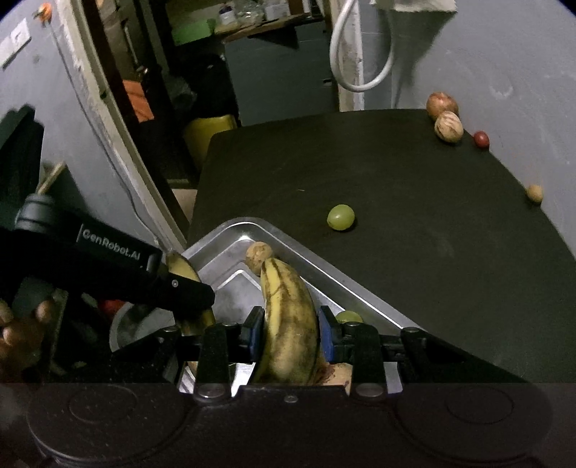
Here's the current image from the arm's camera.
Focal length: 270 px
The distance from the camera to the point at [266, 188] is 13.5 inches.
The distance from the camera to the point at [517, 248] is 9.1 inches.
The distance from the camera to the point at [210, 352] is 3.0 inches.
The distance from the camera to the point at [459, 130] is 13.4 inches.
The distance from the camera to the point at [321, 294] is 9.1 inches.
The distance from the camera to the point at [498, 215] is 10.4 inches.
